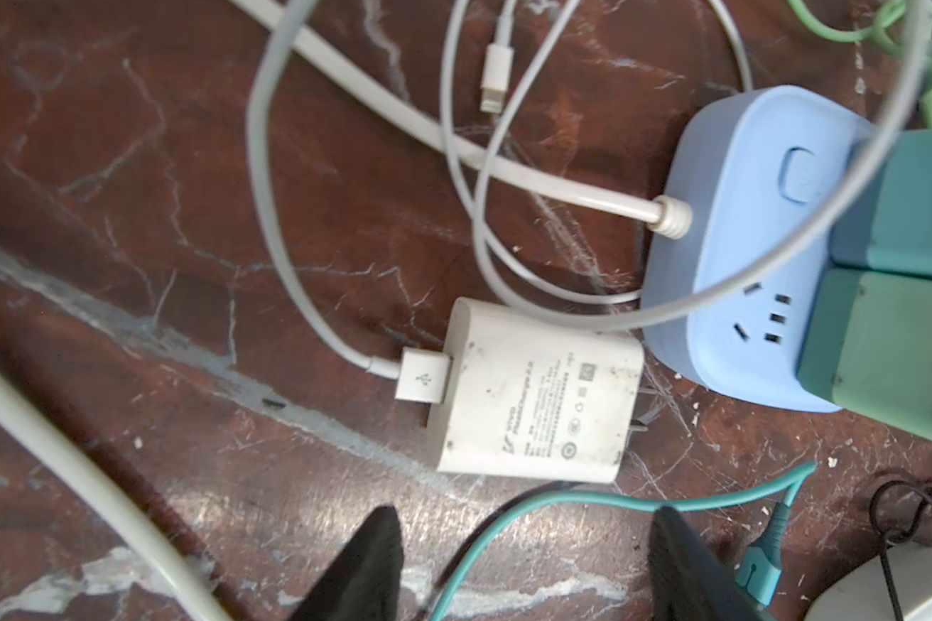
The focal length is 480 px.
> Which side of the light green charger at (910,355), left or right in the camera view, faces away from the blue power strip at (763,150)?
right
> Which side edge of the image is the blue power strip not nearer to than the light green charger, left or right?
right
